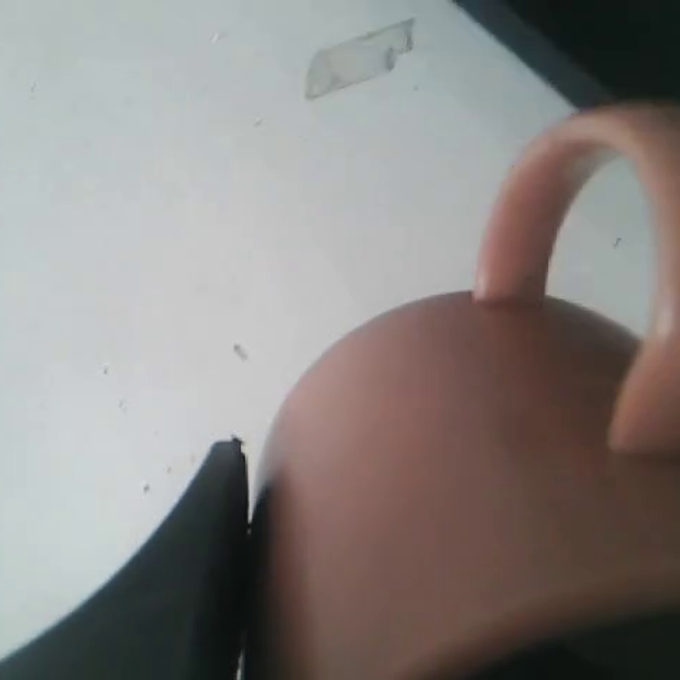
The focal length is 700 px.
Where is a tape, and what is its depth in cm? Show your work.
Location: (360, 58)
Opposite edges: (306, 78), (413, 40)
Apparent span = √((413 − 306)² + (78 − 40)²) = 114 px
Physical span ≈ 4.8 cm
Distance = focal length × physical span ÷ apparent span = 700 × 4.8 ÷ 114 = 29.5 cm
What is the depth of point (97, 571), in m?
0.265
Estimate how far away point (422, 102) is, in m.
0.294
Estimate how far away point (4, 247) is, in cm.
30.7
